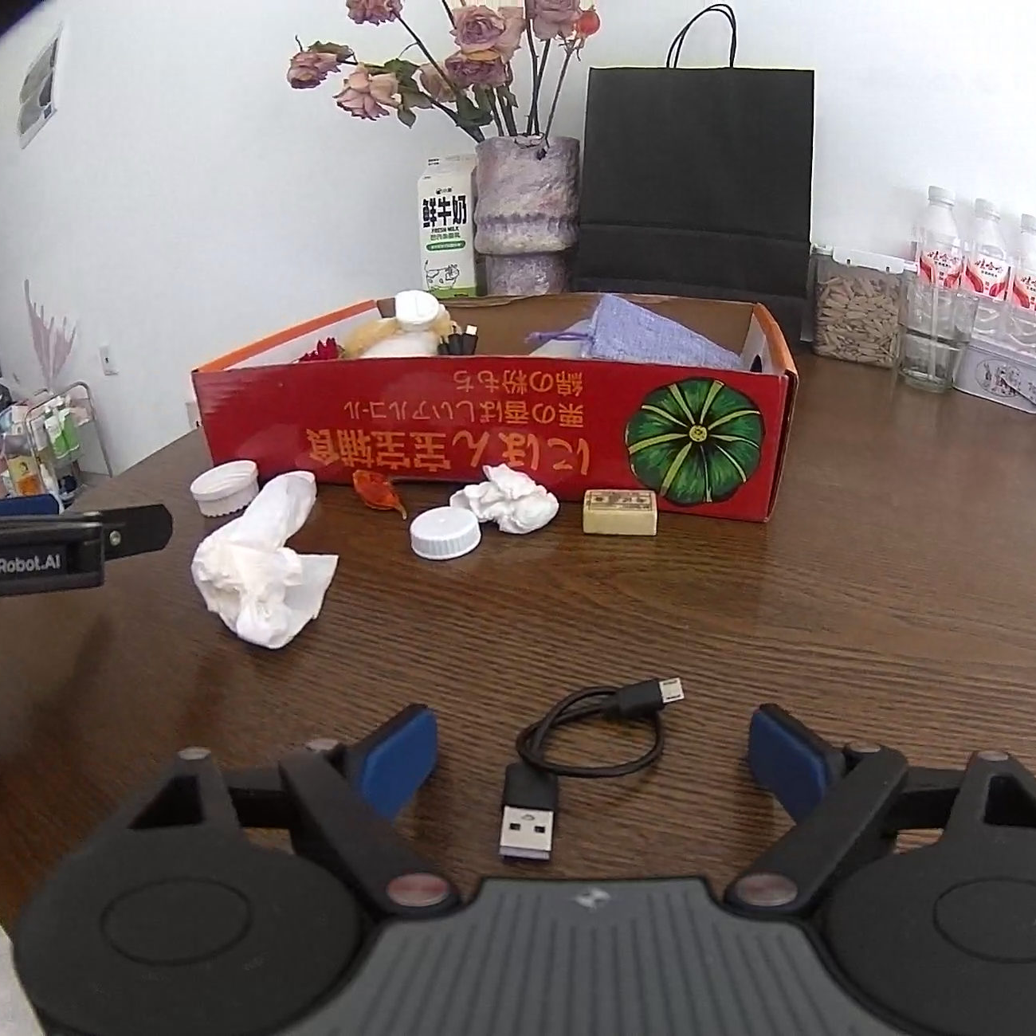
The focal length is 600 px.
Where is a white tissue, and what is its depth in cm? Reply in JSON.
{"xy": [264, 588], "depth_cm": 19.2}
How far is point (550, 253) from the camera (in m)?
0.623
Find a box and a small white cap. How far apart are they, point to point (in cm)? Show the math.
Box: pixel (697, 437), depth ≈ 24.6 cm
Small white cap: pixel (445, 534), depth ≈ 23.8 cm
Difference across the image ≈ 11.3 cm
Depth difference = 24.6 − 23.8 = 0.8 cm
Distance = √(difference across the image² + depth difference²) = √(11.3² + 0.8²) = 11.3 cm
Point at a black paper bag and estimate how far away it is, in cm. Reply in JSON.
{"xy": [697, 159], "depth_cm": 50.6}
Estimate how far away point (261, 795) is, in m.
0.077
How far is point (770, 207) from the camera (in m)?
0.505
